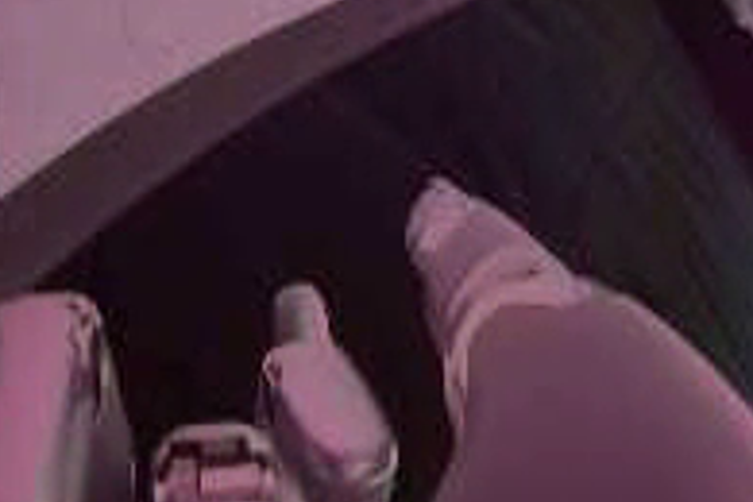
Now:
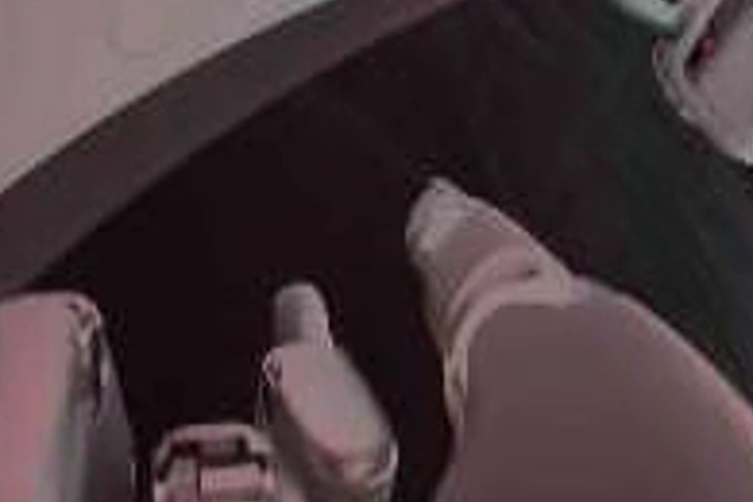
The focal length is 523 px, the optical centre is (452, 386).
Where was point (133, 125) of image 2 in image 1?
[145, 123]
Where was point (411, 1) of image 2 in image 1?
[420, 1]
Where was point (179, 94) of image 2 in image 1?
[190, 93]
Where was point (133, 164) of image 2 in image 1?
[144, 161]
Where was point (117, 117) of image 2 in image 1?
[130, 115]
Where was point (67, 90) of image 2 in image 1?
[82, 88]
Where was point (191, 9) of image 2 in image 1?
[203, 9]
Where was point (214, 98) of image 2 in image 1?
[224, 97]
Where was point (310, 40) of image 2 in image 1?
[319, 40]
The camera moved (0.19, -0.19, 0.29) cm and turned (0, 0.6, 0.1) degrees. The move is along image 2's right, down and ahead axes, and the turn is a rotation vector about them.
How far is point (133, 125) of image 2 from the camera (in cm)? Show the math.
In image 1: (145, 123)
Lens distortion: too large to triangulate
Depth by eye ≈ 22.6 cm
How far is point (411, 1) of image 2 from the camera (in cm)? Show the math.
In image 1: (420, 1)
Lens distortion: too large to triangulate
Depth by eye ≈ 44.2 cm
